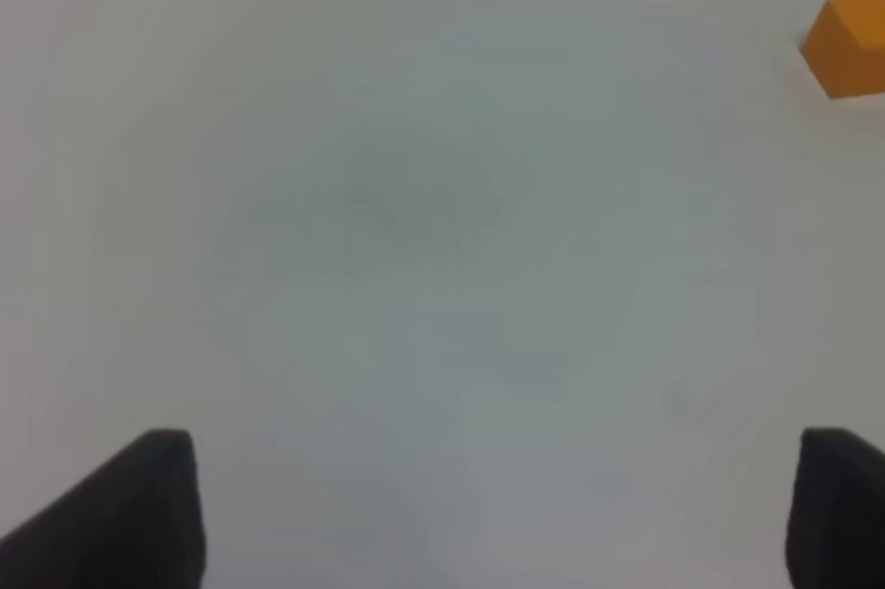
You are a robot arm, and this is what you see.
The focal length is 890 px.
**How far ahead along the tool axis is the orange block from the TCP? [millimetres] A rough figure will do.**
roughly 368mm

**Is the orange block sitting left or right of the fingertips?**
right

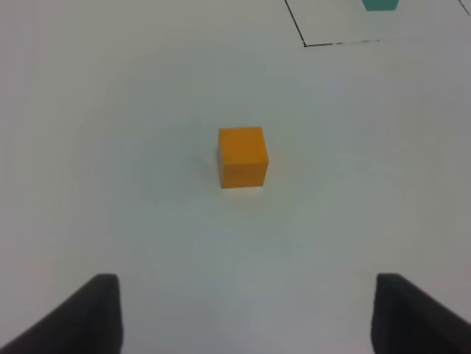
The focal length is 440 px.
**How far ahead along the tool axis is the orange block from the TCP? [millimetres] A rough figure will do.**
roughly 260mm

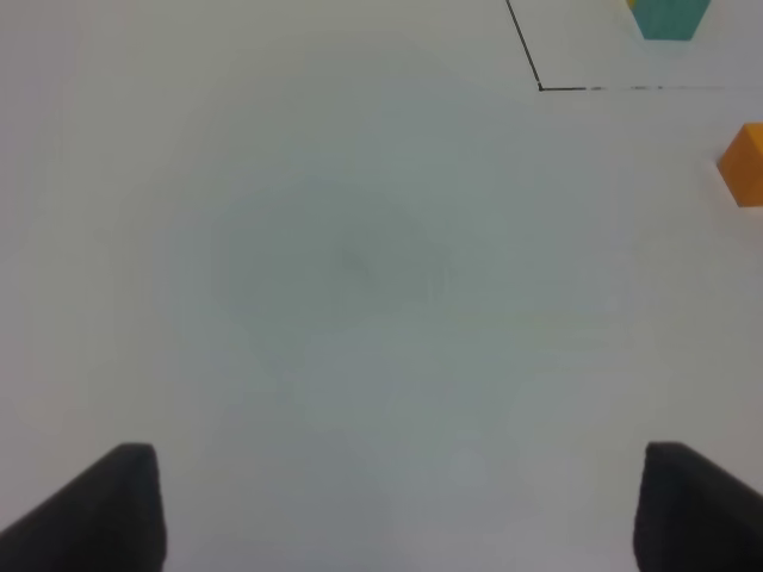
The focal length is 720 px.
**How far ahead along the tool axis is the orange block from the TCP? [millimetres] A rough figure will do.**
roughly 372mm

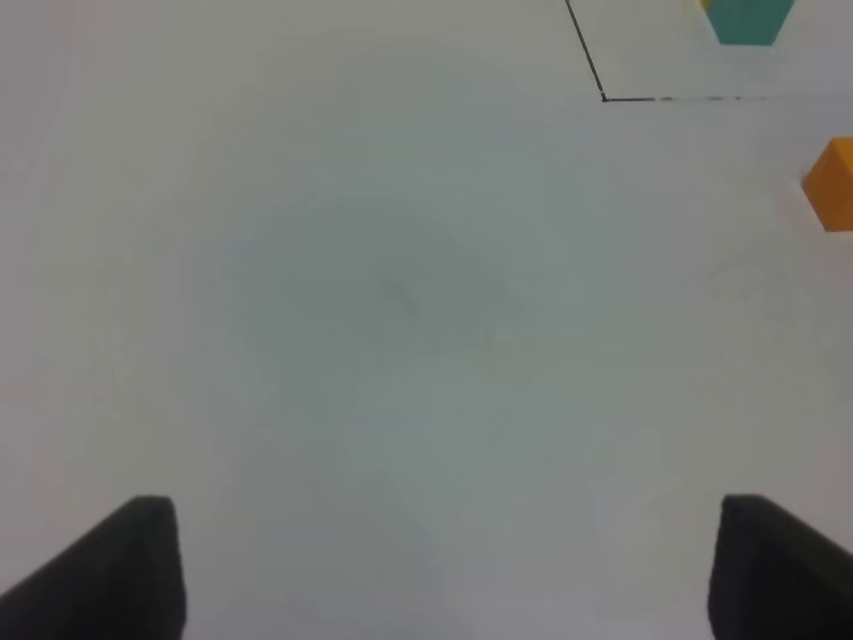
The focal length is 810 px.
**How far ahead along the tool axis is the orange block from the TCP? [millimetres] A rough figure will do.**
roughly 374mm

